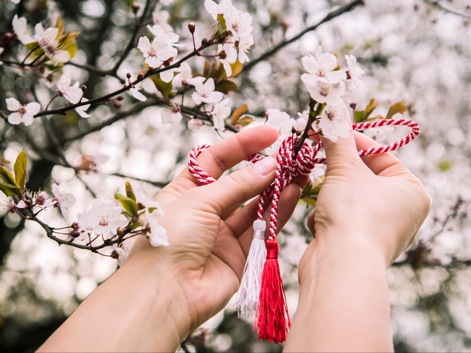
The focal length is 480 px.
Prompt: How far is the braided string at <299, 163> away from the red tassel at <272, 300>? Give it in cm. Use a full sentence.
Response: The actual distance between the braided string at <299, 163> and the red tassel at <272, 300> is close to 9.8 centimeters.

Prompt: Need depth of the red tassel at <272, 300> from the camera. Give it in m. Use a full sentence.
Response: Along the camera's viewing axis, the red tassel at <272, 300> is 0.307 meters out.

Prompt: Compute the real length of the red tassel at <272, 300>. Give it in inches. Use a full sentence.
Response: At its longest, the red tassel at <272, 300> measures roughly 2.5 inches.

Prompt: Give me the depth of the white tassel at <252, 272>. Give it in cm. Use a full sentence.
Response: The camera sees the white tassel at <252, 272> at a depth of 32.3 centimeters.

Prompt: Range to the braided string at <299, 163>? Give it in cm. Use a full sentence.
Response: The distance between the lens and the braided string at <299, 163> is 34.4 centimeters.

